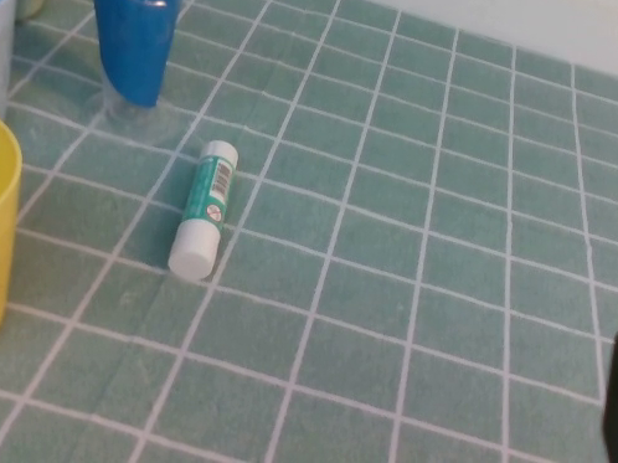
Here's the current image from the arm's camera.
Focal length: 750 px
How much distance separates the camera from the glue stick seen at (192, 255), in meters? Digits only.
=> 0.348
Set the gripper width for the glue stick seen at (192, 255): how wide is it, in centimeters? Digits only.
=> 1.9
